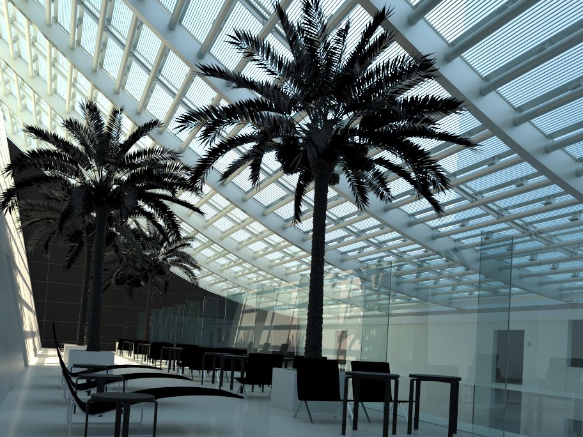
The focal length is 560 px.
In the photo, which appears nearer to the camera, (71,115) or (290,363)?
(290,363)

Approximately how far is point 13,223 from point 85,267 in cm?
607

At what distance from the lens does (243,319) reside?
17045mm

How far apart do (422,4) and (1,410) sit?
9231 mm

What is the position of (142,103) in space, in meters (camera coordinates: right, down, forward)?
(-5.06, -3.81, 20.14)

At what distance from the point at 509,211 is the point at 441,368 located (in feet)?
27.5

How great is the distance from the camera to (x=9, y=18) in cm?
2270

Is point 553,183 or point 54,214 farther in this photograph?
point 54,214

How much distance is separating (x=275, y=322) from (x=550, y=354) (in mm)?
8968

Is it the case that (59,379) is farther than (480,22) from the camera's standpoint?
Yes

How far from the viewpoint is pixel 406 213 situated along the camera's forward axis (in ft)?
57.8

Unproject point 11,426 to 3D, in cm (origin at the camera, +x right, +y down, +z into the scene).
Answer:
(-305, 223, 581)

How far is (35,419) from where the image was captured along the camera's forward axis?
20.9 feet

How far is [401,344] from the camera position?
9084mm

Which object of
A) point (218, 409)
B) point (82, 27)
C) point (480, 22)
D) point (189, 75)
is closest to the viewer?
point (218, 409)

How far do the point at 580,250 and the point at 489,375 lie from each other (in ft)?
6.04

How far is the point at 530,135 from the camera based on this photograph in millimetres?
11599

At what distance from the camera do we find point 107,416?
695 cm

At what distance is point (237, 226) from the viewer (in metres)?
25.2

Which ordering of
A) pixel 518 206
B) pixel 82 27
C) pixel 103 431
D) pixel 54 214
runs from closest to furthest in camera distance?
pixel 103 431 < pixel 518 206 < pixel 54 214 < pixel 82 27

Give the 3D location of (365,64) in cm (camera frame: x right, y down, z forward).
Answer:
(105, -215, 846)

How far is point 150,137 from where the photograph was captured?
21182 millimetres

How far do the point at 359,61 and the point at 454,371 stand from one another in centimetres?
581
